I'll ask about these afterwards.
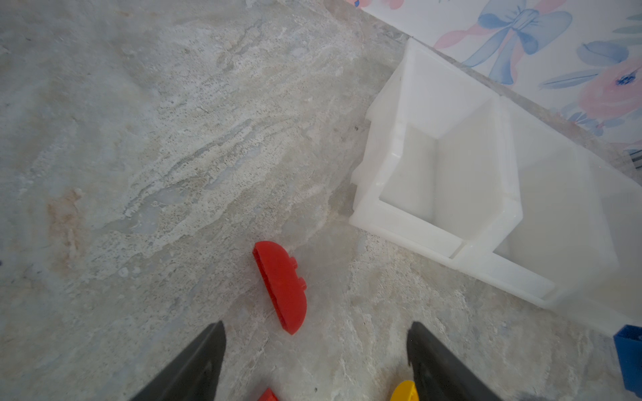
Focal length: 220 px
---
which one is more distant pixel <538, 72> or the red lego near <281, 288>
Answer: I'd go with pixel <538, 72>.
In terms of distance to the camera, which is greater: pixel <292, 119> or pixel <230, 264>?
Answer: Pixel <292, 119> is farther.
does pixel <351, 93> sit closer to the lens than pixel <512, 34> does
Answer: yes
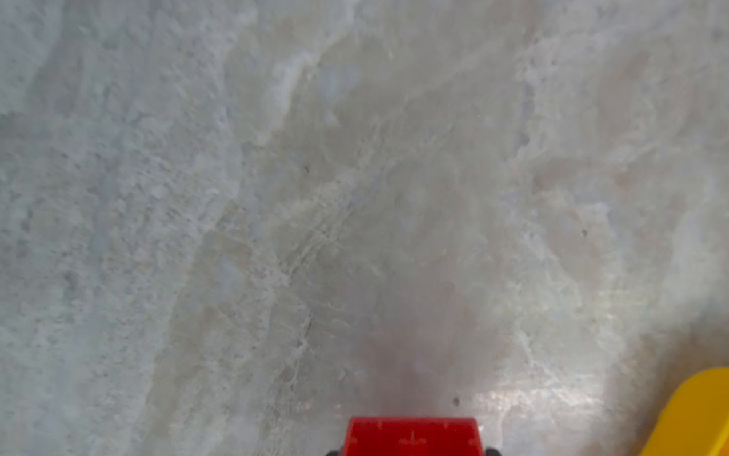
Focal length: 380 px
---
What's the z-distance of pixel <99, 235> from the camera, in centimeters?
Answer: That's 12.3 cm.
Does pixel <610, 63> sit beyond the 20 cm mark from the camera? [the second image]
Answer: no
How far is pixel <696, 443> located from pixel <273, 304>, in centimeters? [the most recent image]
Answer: ~12.3 cm
